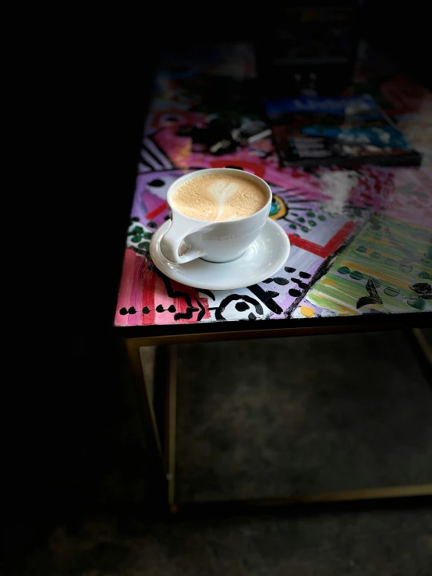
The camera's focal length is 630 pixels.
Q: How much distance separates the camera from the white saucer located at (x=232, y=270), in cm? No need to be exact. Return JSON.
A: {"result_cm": 69}
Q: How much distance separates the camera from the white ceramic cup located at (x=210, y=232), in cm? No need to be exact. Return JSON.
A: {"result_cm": 64}
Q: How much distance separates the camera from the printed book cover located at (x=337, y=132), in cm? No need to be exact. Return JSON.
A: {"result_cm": 94}
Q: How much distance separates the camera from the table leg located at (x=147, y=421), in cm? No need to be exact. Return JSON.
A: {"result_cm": 79}
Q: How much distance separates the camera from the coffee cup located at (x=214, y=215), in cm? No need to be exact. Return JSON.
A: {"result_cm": 67}
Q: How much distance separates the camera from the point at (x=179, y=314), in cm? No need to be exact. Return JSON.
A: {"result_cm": 66}
